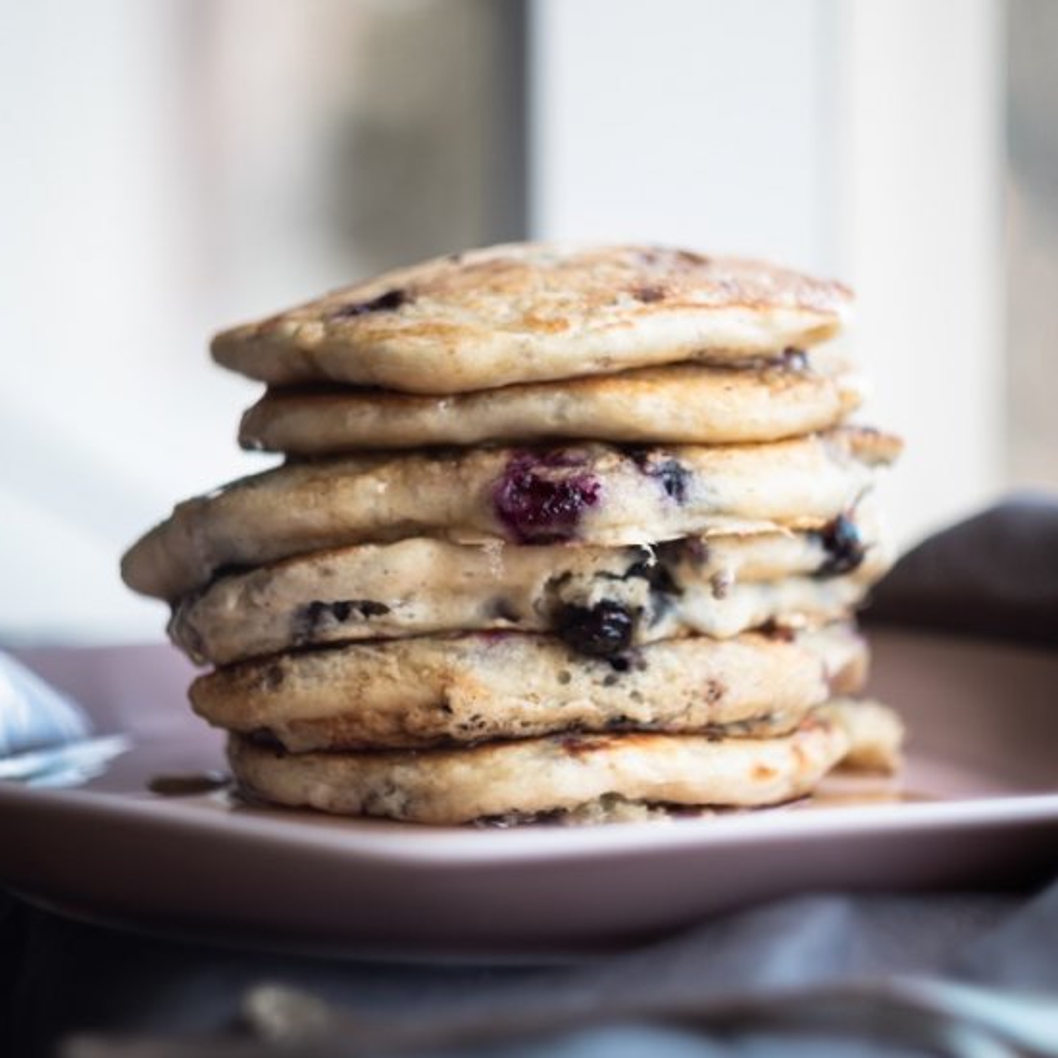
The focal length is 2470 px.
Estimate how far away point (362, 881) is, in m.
0.263
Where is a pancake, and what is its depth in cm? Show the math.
Pixel: (508, 503)
Edges: (127, 554), (895, 456)
Apparent size = √((895 - 127)² + (554 - 456)²) = 774 px
Real size ≈ 10.5 cm
Distance from the camera = focal length × real size / apparent size = 2470 × 10.5 / 774 = 33.5 cm
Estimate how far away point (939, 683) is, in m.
0.442
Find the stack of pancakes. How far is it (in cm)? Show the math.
Pixel: (539, 545)
Edges: (141, 591), (868, 499)
Apparent size = √((868 - 141)² + (591 - 499)²) = 733 px
Real size ≈ 10.0 cm
Distance from the camera = focal length × real size / apparent size = 2470 × 10.0 / 733 = 33.7 cm
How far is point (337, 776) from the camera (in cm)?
33.9
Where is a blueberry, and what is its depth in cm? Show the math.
Pixel: (543, 497)
Edges: (497, 512), (597, 479)
Apparent size = √((597 - 497)² + (512 - 479)²) = 105 px
Real size ≈ 1.4 cm
Distance from the camera = focal length × real size / apparent size = 2470 × 1.4 / 105 = 32.9 cm
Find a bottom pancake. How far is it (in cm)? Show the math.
Pixel: (570, 770)
Edges: (241, 787), (893, 753)
Apparent size = √((893 - 241)² + (787 - 753)²) = 653 px
Real size ≈ 8.9 cm
Distance from the camera = focal length × real size / apparent size = 2470 × 8.9 / 653 = 33.7 cm
